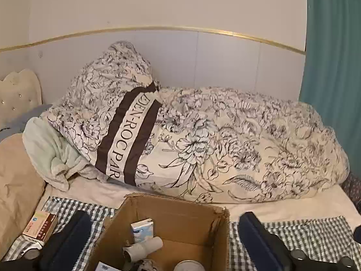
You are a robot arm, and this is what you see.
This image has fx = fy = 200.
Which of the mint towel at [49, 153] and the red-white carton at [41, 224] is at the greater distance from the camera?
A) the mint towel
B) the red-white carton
A) the mint towel

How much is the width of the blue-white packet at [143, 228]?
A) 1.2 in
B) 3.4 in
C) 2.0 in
C) 2.0 in

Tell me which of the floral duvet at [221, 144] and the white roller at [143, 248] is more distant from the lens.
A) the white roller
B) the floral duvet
B) the floral duvet

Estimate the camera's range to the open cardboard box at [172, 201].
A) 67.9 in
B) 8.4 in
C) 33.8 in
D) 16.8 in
D) 16.8 in

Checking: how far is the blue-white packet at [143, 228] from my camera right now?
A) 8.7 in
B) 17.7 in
B) 17.7 in

